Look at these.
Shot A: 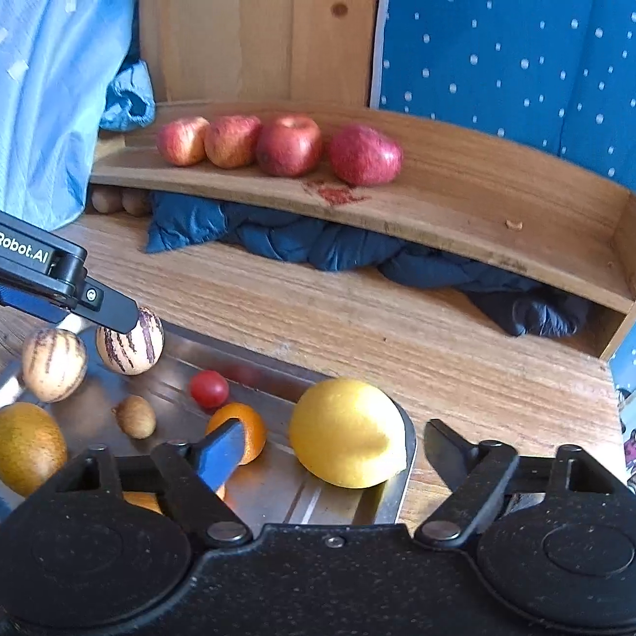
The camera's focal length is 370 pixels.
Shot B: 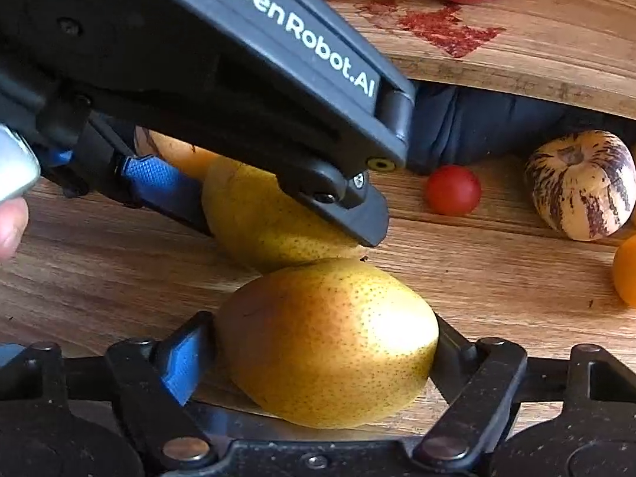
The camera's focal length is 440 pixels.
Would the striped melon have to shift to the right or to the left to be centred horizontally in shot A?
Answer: right
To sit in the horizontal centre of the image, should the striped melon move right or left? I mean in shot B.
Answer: left
